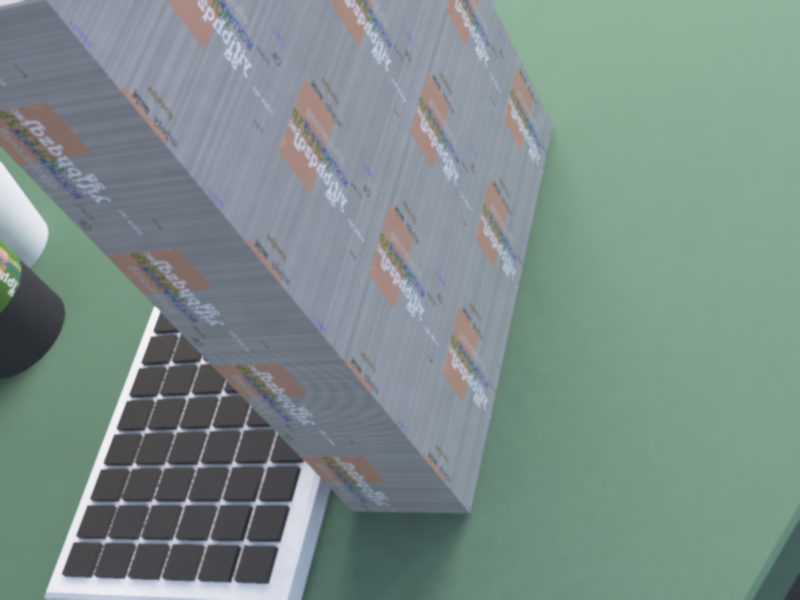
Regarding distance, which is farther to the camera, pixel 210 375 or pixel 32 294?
pixel 32 294

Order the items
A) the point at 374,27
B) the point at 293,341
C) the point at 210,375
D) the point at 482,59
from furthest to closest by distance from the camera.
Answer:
1. the point at 210,375
2. the point at 482,59
3. the point at 374,27
4. the point at 293,341

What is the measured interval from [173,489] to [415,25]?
0.775ft

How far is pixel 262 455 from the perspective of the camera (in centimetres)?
57.6

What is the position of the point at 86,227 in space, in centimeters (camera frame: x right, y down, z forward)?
(-10.1, -2.3, 41.3)

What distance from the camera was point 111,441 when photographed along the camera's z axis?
0.622 meters

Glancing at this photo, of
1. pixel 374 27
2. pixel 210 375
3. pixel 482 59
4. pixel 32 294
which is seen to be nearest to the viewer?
pixel 374 27

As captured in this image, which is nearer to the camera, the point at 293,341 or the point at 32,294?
the point at 293,341

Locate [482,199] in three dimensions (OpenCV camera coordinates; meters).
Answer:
(0.036, -0.044, 0.562)

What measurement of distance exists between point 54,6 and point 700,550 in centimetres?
30.2

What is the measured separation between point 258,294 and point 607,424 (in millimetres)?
177

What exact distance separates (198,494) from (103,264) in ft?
0.673

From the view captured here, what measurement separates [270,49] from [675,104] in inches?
10.48

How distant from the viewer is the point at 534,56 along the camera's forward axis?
682mm

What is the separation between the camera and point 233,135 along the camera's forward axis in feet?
1.301

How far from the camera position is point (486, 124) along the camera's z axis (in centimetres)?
57.1

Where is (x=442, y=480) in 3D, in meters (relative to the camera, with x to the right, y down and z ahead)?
(0.017, 0.072, 0.511)

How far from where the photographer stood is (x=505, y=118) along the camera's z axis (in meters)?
0.591

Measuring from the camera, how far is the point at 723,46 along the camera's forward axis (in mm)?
628

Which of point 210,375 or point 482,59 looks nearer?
point 482,59

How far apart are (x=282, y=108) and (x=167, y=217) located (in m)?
0.056

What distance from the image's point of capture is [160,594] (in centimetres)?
55.8

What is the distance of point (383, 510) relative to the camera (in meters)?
0.549
